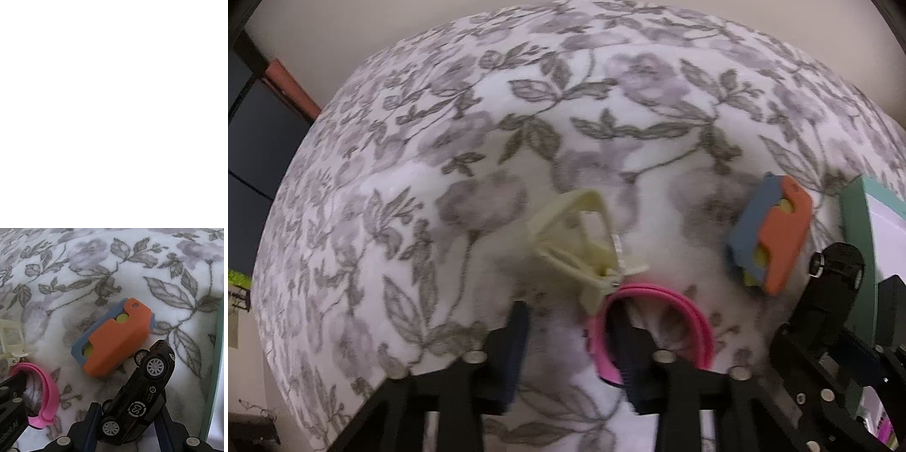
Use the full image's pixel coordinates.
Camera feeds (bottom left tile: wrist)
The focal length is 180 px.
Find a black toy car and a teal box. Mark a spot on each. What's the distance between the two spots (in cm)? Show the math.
Black toy car: pixel (137, 394), depth ≈ 10.4 cm
Teal box: pixel (219, 365), depth ≈ 10.3 cm
Difference across the image ≈ 5.5 cm
Depth difference = 10.4 − 10.3 = 0.1 cm
Straight-line distance = √(difference across the image² + depth difference²) = √(5.5² + 0.1²) = 5.5 cm
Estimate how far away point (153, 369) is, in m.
0.100
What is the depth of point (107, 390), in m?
0.141
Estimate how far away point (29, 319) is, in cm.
18.7
